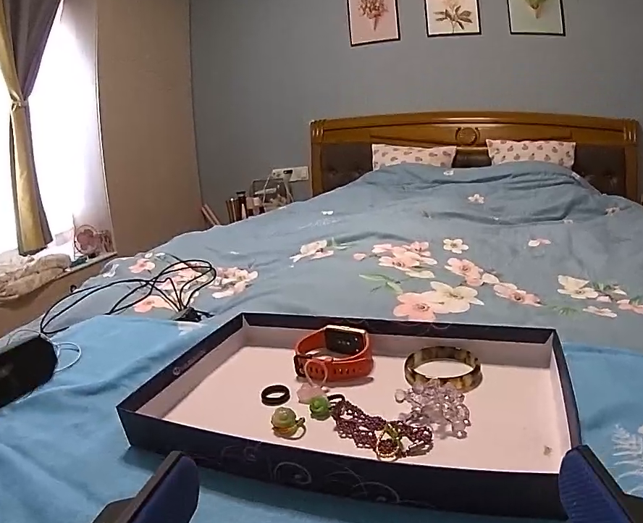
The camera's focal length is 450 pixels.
camera distance: the dark blue tray at [337, 474] less than the point at [641, 209]? True or false?
True.
What is the distance between the camera and the point at [528, 107]?
Approximately 2.06 metres.
Distance of the point at [45, 44] from the lens?
Approximately 2.11 metres.
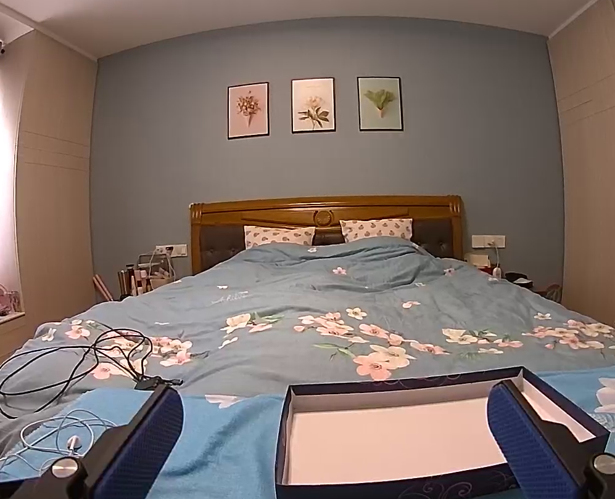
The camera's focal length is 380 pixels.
camera distance: the box at [324, 489] less than the point at [387, 69]? True or false?
True.
What is the distance between the camera and the point at [50, 243]?
Approximately 2.22 metres.
Distance of the bed at [330, 307] from the lens?
Approximately 1.07 metres.
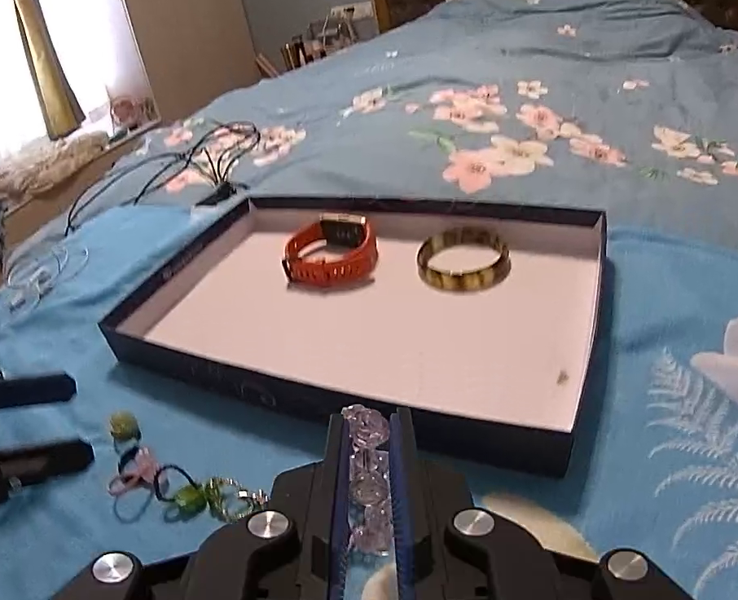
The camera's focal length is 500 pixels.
camera distance: the point at [281, 599] less than the blue blanket at [728, 394]? True or false?
True.
What is the distance between the camera and the point at [141, 310]?
Approximately 0.34 metres.
Distance of the point at [71, 108] from the lens?
Approximately 2.15 metres.
